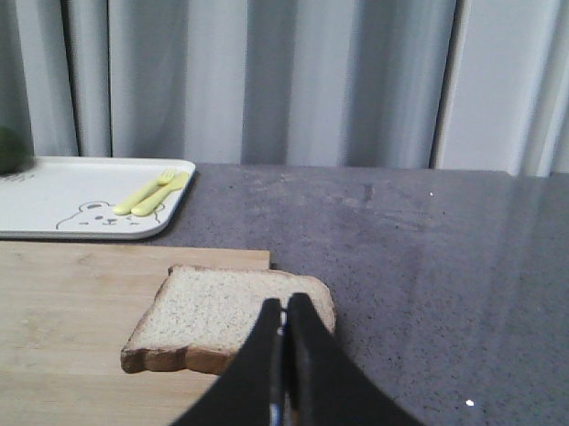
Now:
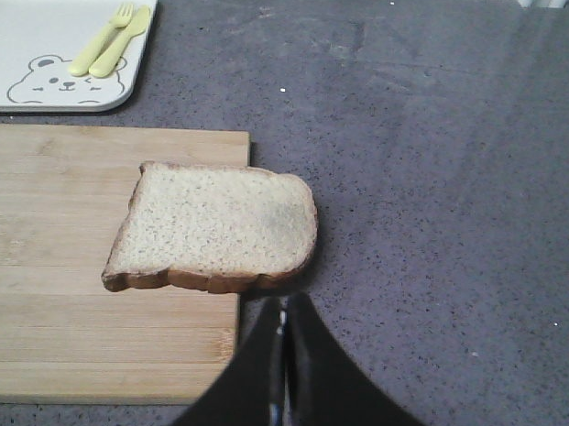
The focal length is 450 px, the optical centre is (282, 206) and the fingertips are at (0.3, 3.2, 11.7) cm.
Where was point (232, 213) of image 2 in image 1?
[252, 304]
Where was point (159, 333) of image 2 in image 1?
[172, 412]
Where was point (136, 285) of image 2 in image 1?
[153, 366]
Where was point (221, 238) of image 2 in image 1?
[241, 324]
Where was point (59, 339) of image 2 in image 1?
[67, 414]
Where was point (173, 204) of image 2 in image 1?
[196, 296]
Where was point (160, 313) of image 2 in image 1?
[174, 394]
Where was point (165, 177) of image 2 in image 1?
[191, 276]
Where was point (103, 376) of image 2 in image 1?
out of view
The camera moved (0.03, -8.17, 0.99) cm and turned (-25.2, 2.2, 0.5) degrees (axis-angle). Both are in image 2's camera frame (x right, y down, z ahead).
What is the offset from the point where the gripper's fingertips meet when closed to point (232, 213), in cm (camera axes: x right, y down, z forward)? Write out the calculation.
In image 1: (252, 304)
Lens distortion: small
Without the rotation = (252, 304) rotated by (25.2, -2.2, -0.5) degrees = (234, 103)
Parallax in y = 103 − 213 = -110 px
Pixels from centre = 103 − 206 = -103 px
Depth = (focal length × move down − pixels from centre × move ahead) ÷ parallax = (450 × (-8.17) − (-103) × 0.99) ÷ (-110) = (-3676.5 − (-101.97)) ÷ (-110) = -3574.53 ÷ (-110) = 32.5 cm
Right of the camera = (x − centre x) × depth ÷ focal length = (232 − 282) × 32.5 ÷ 450 = -3.6 cm
Down from the camera = (y − centre y) × depth ÷ focal length = (213 − 206) × 32.5 ÷ 450 = 0.5 cm
From the fingertips = (right, down, depth) − fingertips = (-3.6, 0.5, 32.5) − (0.3, 3.2, 11.7) = (-3.9, -2.7, 20.8) cm
If I closed now, would that point be between the fingertips? no
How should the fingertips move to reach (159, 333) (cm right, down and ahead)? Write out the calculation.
In image 1: (172, 412)
Lens distortion: small
Without the rotation = (172, 412) rotated by (25.2, -2.2, -0.5) degrees = (165, 203)
Parallax in y = 203 − 333 = -130 px
Pixels from centre = 203 − 206 = -3 px
Depth = (focal length × move down − pixels from centre × move ahead) ÷ parallax = (450 × (-8.17) − (-3) × 0.99) ÷ (-130) = (-3676.5 − (-2.97)) ÷ (-130) = -3673.53 ÷ (-130) = 28.3 cm
Right of the camera ≈ -7.6 cm
Down from the camera ≈ 7.9 cm
From the fingertips = (right, down, depth) − fingertips = (-7.6, 7.9, 28.3) − (0.3, 3.2, 11.7) = (-7.9, 4.7, 16.6) cm
If I closed now, would that point be between the fingertips? no
